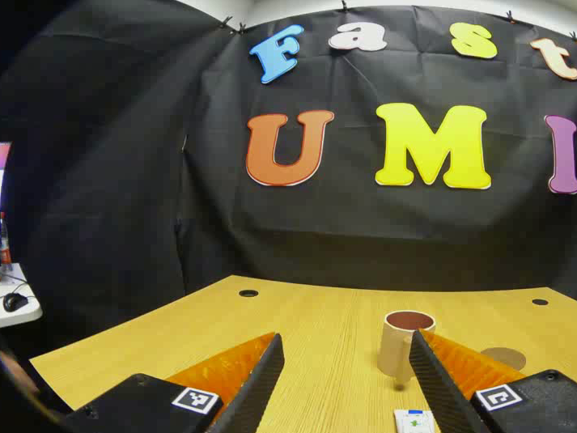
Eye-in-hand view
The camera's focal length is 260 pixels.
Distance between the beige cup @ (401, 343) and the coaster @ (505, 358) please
20.8 cm.
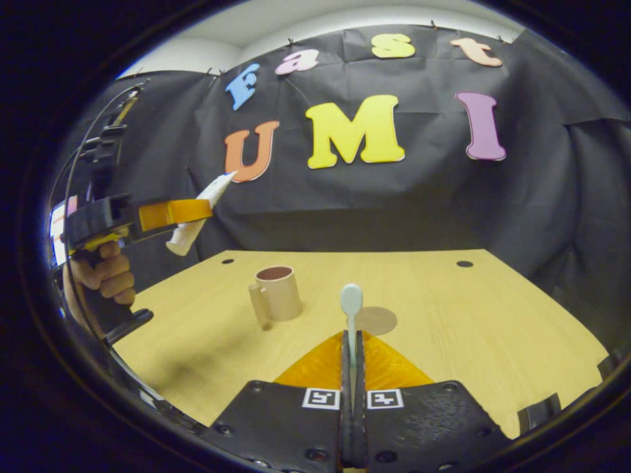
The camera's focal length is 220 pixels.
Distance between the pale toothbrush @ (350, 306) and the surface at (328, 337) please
25.1 cm.
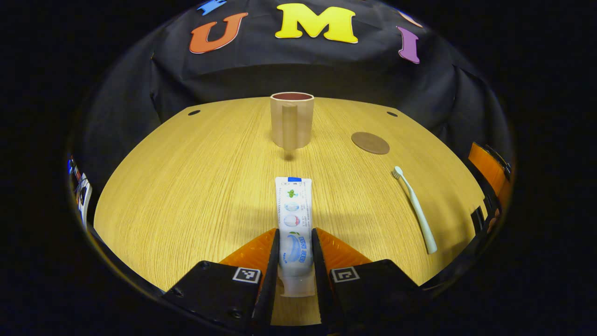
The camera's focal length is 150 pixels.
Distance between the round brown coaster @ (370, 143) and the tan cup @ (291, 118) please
20.8 cm.
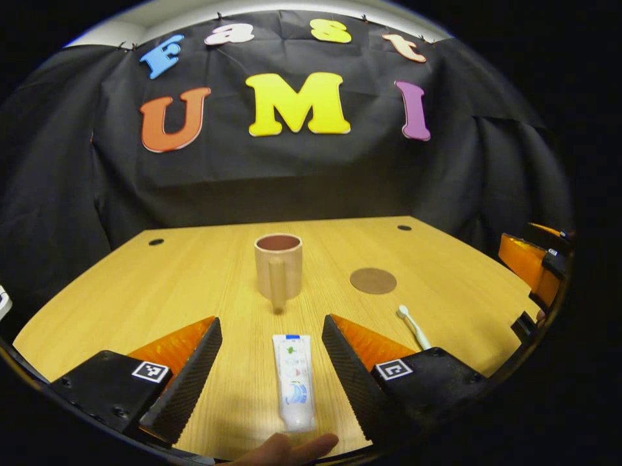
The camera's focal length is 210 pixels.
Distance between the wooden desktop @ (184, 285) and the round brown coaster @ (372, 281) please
35.2 cm.
